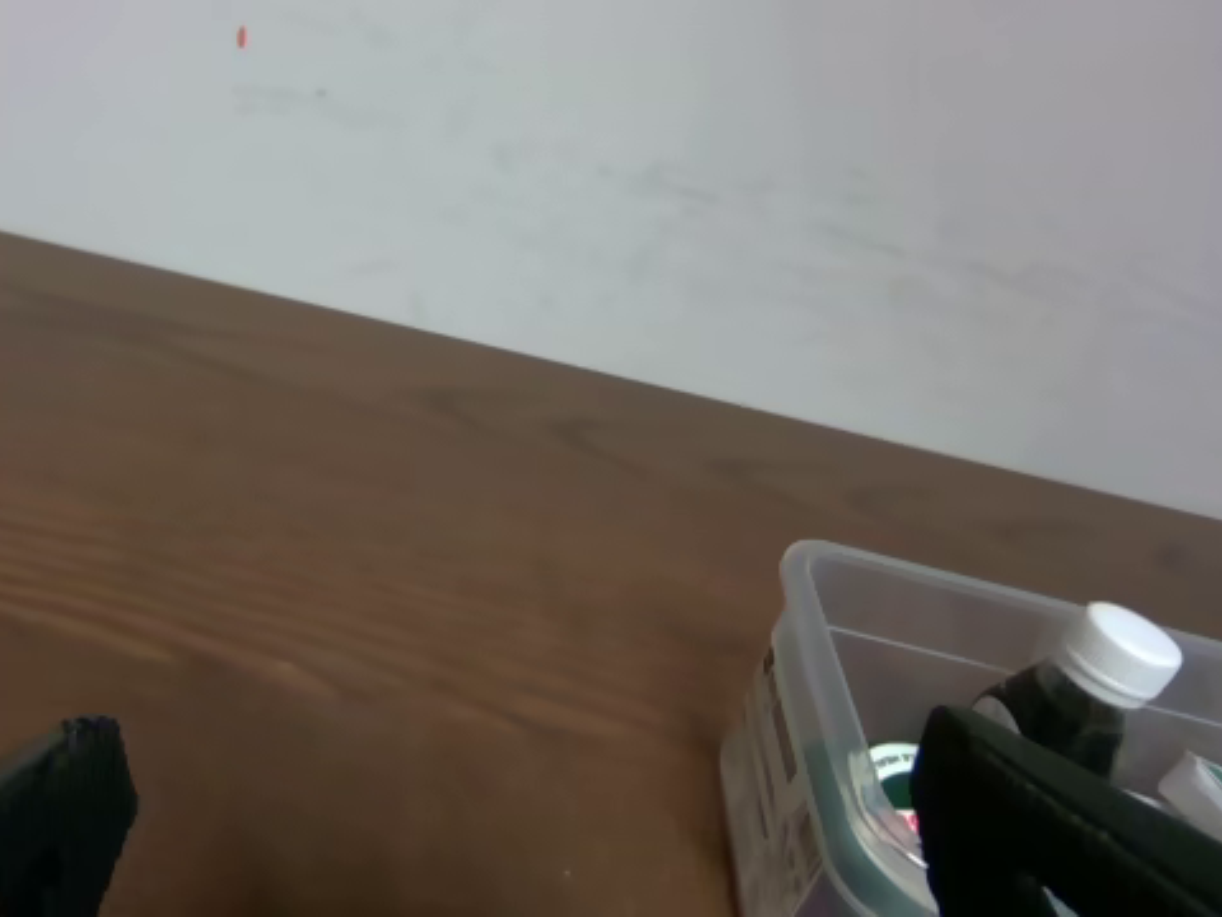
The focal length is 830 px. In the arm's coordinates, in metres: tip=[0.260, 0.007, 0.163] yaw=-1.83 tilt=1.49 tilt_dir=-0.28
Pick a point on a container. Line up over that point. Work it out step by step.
Container: at (800, 666)
Going straight down, the gripper lands: below the image
Gap right in the image ~ 0.114 m
Gap up in the image ~ 0.117 m
Image right, in the arm's axes = (cos(yaw), sin(yaw)) = (cos(-1.83), sin(-1.83)) = (-0.256, -0.967)
Image up, in the arm's axes = (-sin(yaw), cos(yaw)) = (0.967, -0.256)
Move = gap right * image right + gap up * image up = 0.114 * (-0.256, -0.967) + 0.117 * (0.967, -0.256) = (0.084, -0.140) m
Goal = tip + move = (0.260, 0.007) + (0.084, -0.140) = (0.344, -0.133) m
Length of the move = sqrt(0.084**2 + (-0.140)**2) = 0.163 m
Already lined up (within 0.02 m)? 0.163 >= 0.02, so no
